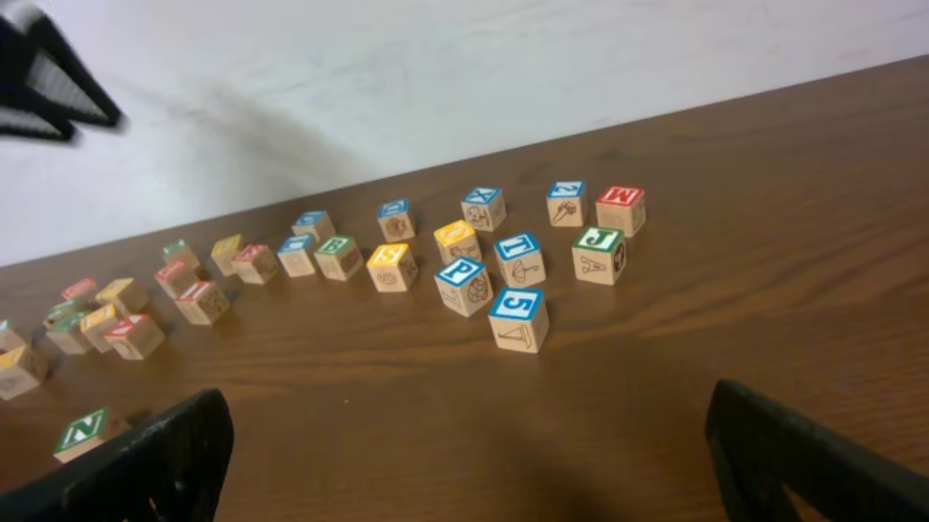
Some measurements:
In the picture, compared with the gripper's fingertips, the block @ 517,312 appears higher.
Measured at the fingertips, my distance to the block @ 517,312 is 8 inches.
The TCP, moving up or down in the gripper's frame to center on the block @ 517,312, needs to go 3 inches down.
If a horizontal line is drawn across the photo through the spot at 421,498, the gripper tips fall above it.
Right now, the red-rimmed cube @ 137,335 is 17 inches from the gripper tips.
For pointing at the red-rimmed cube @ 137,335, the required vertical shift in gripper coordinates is down.
